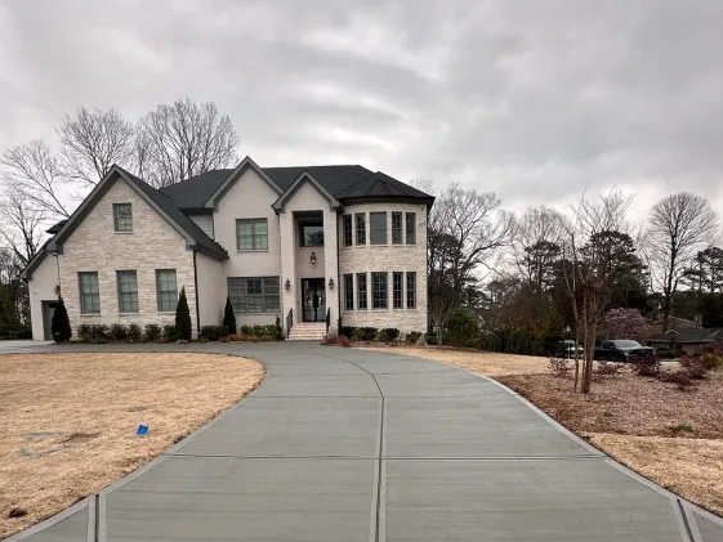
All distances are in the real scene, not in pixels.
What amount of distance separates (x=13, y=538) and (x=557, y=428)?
5607 mm

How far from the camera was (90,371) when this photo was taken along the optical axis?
36.1 ft

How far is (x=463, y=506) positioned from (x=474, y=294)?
36.7 metres

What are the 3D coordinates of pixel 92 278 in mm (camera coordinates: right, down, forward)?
(-13205, 376, 19285)

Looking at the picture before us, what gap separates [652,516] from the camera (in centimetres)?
296

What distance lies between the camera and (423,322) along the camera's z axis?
19409mm

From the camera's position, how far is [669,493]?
10.8ft

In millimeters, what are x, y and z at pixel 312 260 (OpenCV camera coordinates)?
(-2568, -547, 20566)

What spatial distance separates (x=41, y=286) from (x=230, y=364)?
16301 mm

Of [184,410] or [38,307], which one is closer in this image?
[184,410]

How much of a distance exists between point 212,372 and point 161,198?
13.1 m

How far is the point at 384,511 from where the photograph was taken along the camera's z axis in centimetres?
309

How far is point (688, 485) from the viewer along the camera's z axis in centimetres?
341

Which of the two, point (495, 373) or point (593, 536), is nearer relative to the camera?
point (593, 536)

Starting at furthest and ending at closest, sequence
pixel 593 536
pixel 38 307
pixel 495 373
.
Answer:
pixel 38 307
pixel 495 373
pixel 593 536

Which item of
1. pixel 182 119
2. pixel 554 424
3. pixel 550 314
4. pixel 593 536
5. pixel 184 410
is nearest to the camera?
pixel 593 536

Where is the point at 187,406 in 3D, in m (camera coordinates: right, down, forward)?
(-2.91, 2.27, 6.56)

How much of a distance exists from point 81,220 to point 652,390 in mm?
22893

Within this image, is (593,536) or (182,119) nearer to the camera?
(593,536)

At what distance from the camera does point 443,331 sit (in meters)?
22.1

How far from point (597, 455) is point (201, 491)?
160 inches

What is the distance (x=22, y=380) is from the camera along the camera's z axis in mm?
9884

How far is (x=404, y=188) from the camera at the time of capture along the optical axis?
2033 centimetres
